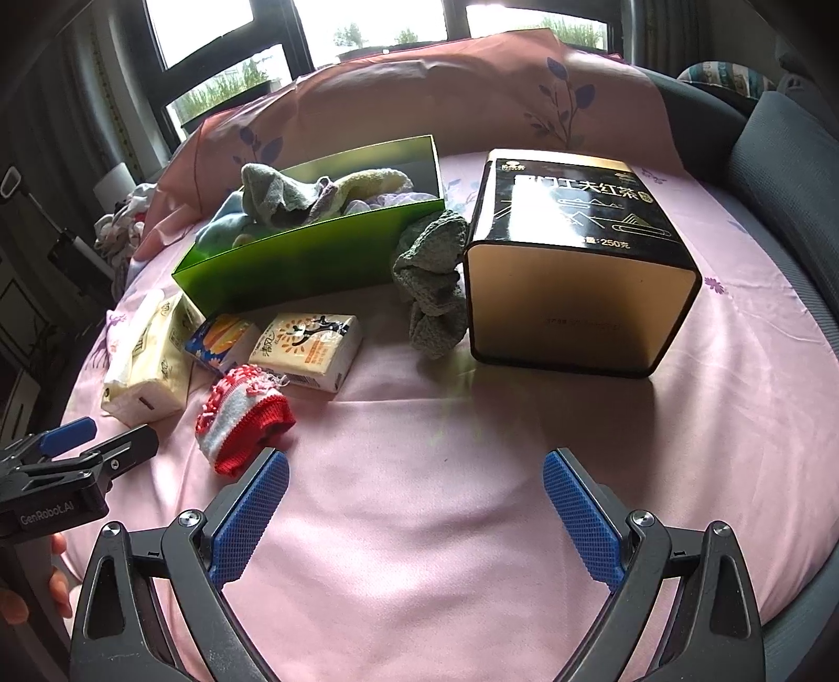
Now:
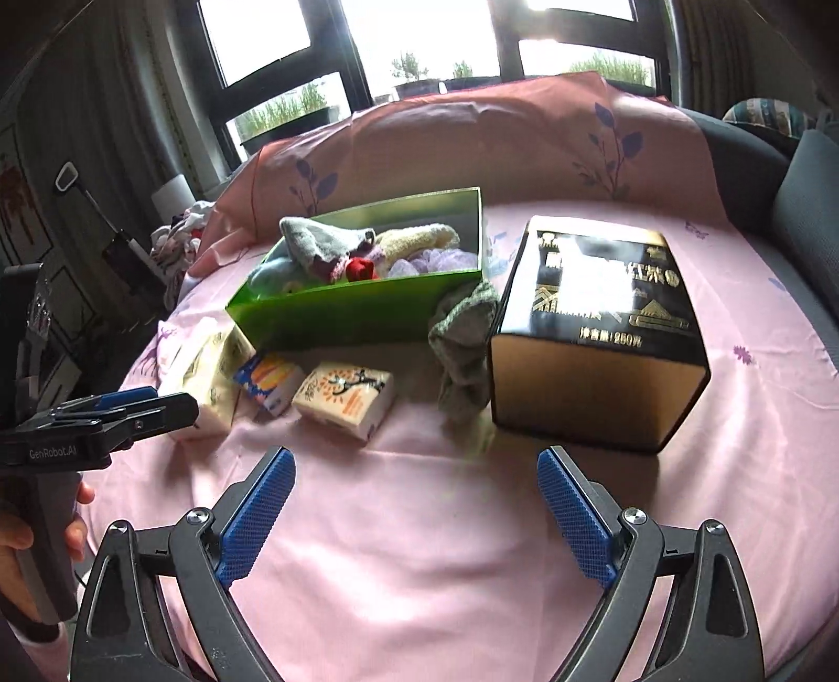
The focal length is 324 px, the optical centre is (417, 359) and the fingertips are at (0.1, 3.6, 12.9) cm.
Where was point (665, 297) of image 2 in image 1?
[642, 211]
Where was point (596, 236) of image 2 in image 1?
[562, 162]
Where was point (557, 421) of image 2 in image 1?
[542, 350]
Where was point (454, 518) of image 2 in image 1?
[446, 464]
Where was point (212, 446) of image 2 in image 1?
[169, 426]
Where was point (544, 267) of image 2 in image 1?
[513, 187]
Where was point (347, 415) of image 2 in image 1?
[310, 364]
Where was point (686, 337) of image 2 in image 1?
[671, 243]
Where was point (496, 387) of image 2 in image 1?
[474, 314]
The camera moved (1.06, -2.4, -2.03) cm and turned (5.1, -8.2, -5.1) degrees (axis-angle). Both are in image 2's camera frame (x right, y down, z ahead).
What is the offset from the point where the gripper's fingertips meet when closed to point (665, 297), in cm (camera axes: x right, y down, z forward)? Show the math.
Same point in image 1: (642, 211)
Lens distortion: too large to triangulate
Estimated depth ≈ 14.2 cm
Right of the camera ≈ 14.2 cm
Down from the camera ≈ -3.5 cm
From the fingertips = (right, down, depth) - fingertips = (14.2, -3.5, 14.2) - (0.1, 3.6, 12.9) = (14.1, -7.1, 1.3) cm
Between the fingers? no
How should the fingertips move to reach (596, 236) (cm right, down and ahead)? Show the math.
Same point in image 1: (562, 162)
Lens distortion: too large to triangulate
Estimated depth ≈ 19.8 cm
Right of the camera ≈ 13.1 cm
Down from the camera ≈ -8.9 cm
From the fingertips = (right, down, depth) - fingertips = (13.1, -8.9, 19.8) - (0.1, 3.6, 12.9) = (13.0, -12.5, 6.9) cm
Between the fingers? no
